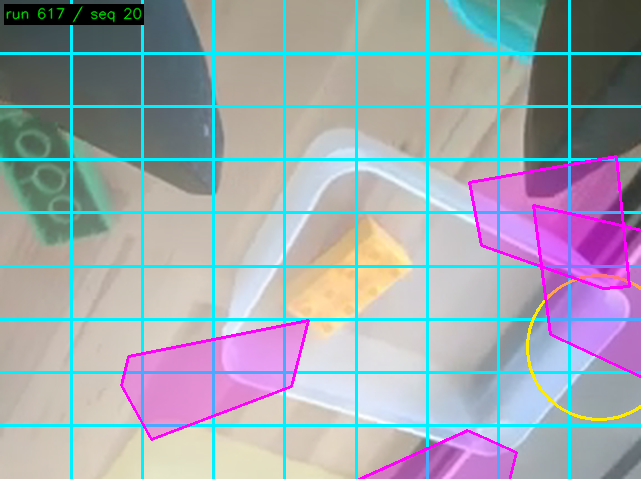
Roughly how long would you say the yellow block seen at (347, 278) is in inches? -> Around 2.7 inches.
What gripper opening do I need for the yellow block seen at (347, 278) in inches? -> Around 1.6 inches.
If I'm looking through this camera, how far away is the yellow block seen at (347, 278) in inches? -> Around 14.9 inches.
